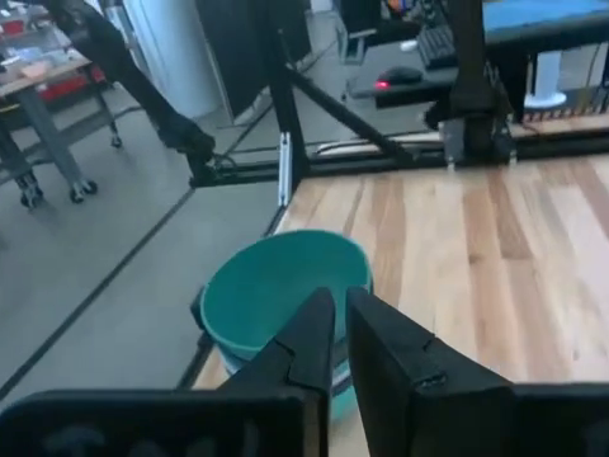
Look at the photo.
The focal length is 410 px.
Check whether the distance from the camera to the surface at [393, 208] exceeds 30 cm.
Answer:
yes
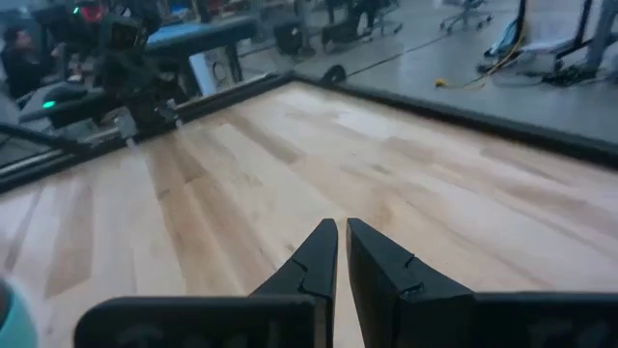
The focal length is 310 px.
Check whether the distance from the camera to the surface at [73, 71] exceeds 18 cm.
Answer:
yes
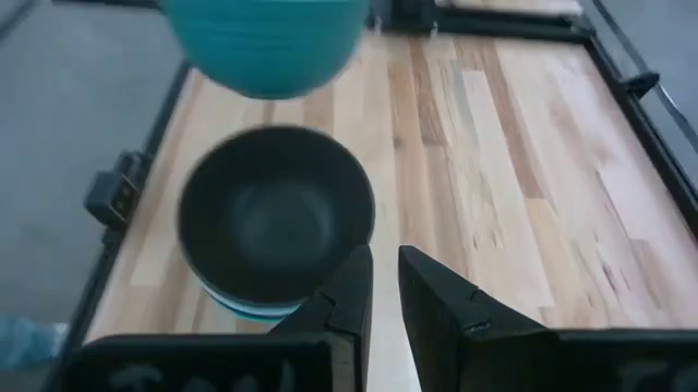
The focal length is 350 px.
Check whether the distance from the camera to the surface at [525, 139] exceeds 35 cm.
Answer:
yes
